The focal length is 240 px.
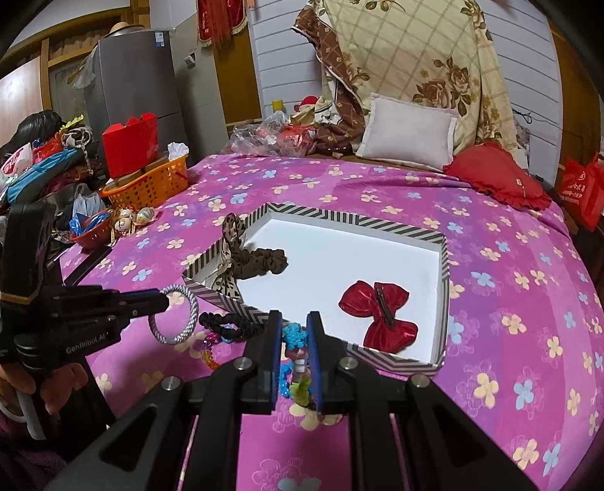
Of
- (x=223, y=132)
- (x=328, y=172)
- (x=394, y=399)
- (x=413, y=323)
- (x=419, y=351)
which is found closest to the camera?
(x=394, y=399)

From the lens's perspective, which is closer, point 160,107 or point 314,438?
point 314,438

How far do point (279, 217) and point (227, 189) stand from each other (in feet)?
0.934

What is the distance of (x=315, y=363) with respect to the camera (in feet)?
0.262

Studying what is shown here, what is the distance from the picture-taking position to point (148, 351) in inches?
8.90

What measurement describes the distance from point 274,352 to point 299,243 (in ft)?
0.994

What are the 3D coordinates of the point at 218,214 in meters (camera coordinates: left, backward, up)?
(0.193, -0.518, 0.074)

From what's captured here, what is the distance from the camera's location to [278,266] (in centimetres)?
32.6

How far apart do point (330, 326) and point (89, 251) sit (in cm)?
65.3

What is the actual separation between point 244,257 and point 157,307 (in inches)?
6.82

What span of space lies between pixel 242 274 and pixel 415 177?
491 mm

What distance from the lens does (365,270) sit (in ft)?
1.041

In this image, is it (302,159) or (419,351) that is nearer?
(419,351)

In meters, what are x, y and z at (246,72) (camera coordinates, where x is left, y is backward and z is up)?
(0.333, -1.153, 1.104)

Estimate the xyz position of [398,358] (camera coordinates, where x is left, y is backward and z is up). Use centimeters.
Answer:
(-8.5, -17.3, -9.6)

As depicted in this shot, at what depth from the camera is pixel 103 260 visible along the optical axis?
418 millimetres

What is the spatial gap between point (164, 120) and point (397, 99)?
1.375 m

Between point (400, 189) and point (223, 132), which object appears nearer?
point (400, 189)

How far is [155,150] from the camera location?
63.0 cm

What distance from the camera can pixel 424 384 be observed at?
0.201 feet

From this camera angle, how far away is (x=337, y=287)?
0.297 m

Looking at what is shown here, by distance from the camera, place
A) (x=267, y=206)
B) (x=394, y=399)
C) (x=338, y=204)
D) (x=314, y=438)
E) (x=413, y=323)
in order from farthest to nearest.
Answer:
(x=338, y=204) > (x=267, y=206) > (x=413, y=323) > (x=314, y=438) > (x=394, y=399)

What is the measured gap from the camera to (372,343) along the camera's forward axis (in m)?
0.208
